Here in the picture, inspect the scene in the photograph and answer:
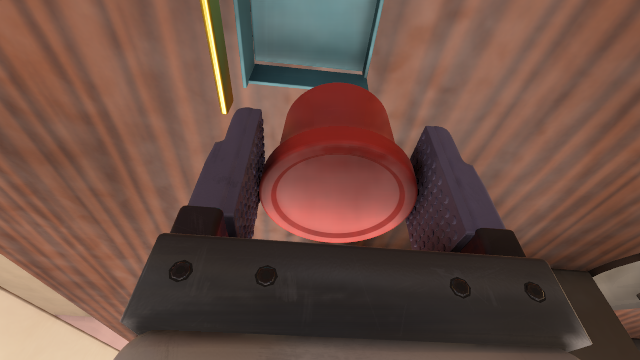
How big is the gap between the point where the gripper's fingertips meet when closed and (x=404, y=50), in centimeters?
17.4

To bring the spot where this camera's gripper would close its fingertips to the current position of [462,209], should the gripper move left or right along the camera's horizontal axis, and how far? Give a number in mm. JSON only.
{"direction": "right", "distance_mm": 36}

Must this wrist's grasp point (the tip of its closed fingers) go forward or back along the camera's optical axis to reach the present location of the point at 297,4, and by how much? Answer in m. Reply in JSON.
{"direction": "forward", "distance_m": 0.093}

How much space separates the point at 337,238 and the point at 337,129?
2.35 inches

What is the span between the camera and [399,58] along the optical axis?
260 mm

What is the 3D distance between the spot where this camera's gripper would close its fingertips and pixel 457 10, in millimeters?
188

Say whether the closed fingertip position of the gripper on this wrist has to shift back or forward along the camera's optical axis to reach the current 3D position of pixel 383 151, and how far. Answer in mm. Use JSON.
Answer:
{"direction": "back", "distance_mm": 33}

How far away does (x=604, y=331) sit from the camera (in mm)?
456

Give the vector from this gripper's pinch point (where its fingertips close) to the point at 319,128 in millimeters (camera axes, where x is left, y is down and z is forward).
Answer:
(8, -5, -29)

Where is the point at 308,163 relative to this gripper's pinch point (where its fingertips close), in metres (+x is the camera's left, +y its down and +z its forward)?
(0.012, 0.007, -0.026)

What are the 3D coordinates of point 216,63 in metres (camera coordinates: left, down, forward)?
(0.059, -0.066, 0.163)

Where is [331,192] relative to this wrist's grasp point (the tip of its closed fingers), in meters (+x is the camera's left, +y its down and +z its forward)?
(0.004, 0.018, -0.014)

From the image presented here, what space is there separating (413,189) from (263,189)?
58 millimetres

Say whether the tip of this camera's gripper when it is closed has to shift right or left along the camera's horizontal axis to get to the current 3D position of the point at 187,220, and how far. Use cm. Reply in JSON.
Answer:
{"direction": "left", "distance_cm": 4.2}

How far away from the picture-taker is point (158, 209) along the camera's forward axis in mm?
441

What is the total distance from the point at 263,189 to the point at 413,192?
0.059 m

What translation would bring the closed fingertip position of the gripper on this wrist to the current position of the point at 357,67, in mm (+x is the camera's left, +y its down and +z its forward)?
(-25, -88, 128)

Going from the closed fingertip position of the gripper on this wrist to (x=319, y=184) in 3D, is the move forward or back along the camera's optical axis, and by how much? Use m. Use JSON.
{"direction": "back", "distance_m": 0.017}

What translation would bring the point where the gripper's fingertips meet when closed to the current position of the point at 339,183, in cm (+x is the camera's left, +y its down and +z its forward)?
(0.1, 1.4, -1.8)

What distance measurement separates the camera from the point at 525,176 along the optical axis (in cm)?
36.3
